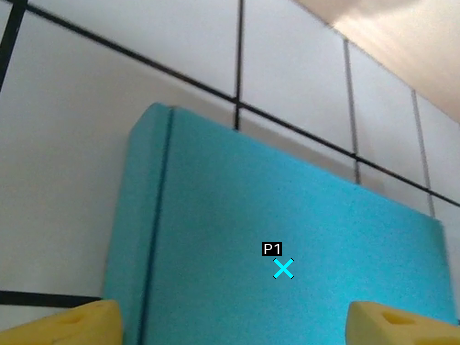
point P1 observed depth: 136 mm
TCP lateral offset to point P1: right 19 mm
